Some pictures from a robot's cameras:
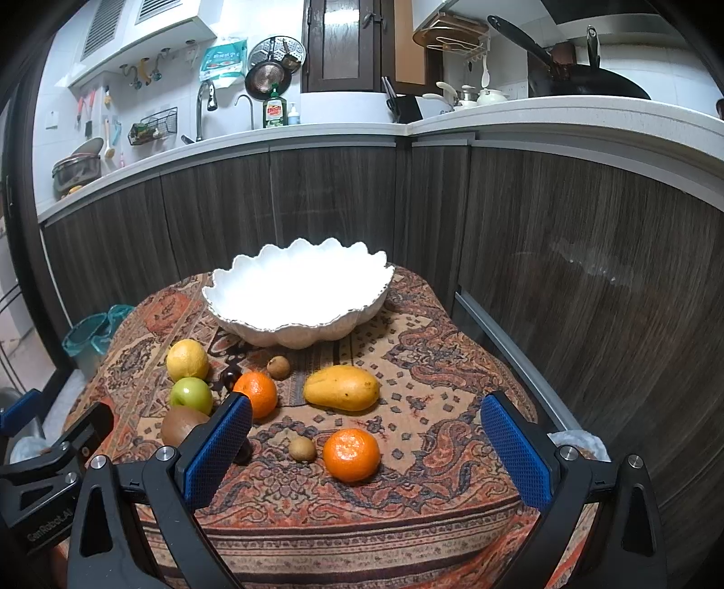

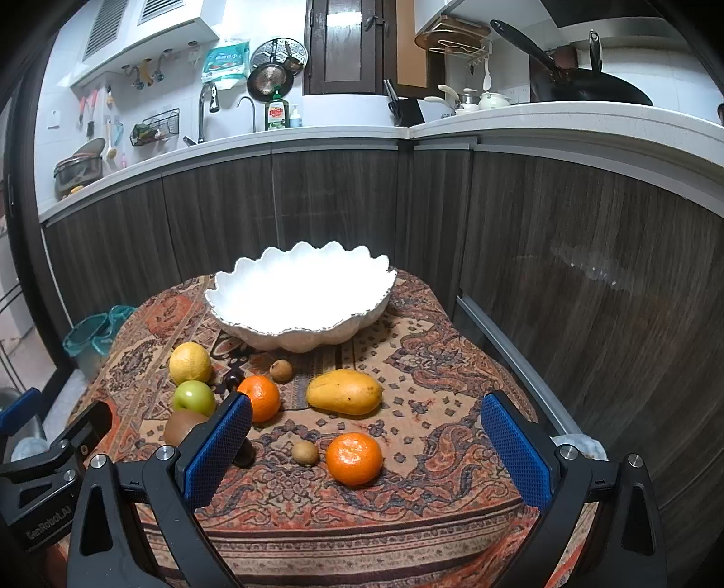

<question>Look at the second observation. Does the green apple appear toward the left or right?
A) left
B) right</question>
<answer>A</answer>
